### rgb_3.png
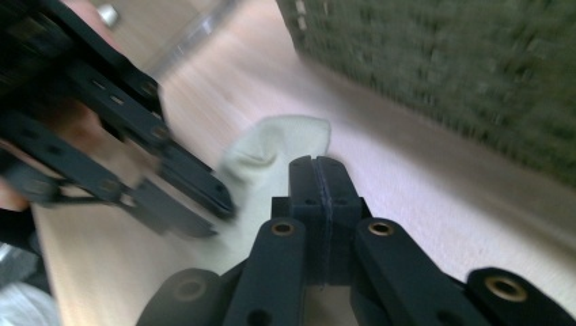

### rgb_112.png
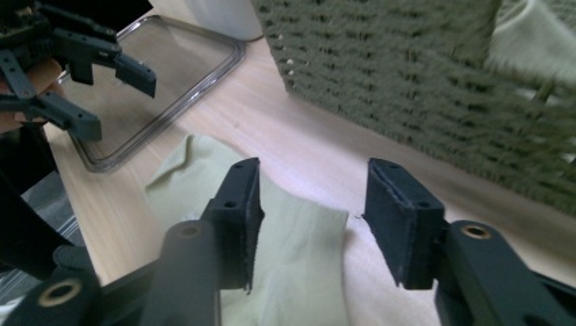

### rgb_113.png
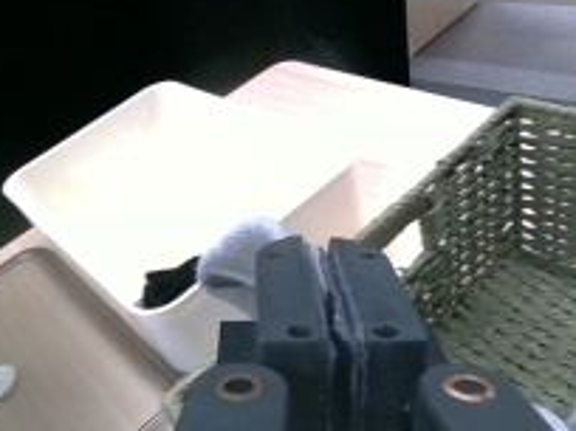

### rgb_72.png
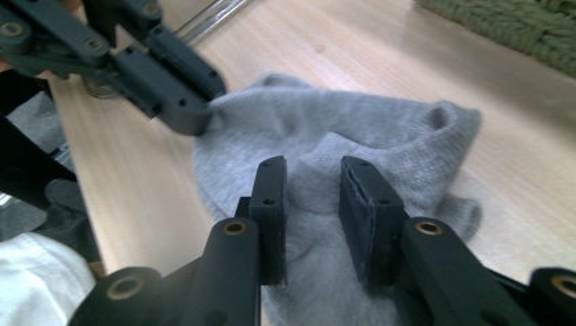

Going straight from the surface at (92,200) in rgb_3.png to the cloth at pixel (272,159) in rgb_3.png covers 7.6 centimeters.
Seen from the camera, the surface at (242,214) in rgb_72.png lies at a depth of 8.0 centimeters.
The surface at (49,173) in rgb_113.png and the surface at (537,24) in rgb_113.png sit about 178.2 centimeters from each other.
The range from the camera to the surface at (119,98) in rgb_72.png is 18.9 centimeters.
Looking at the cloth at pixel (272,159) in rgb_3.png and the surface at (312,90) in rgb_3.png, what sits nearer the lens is the cloth at pixel (272,159) in rgb_3.png.
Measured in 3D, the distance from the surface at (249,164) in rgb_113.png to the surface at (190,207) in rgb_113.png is 6.9 centimeters.
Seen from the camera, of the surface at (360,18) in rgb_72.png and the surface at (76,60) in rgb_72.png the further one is the surface at (360,18) in rgb_72.png.
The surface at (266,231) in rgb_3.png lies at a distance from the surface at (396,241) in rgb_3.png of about 2.9 centimeters.
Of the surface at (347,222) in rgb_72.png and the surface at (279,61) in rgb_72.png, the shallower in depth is the surface at (347,222) in rgb_72.png.
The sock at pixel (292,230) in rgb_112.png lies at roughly 17.8 centimeters from the camera.
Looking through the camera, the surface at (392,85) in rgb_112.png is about 16.0 centimeters away.
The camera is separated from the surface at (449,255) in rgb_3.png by 10.9 centimeters.
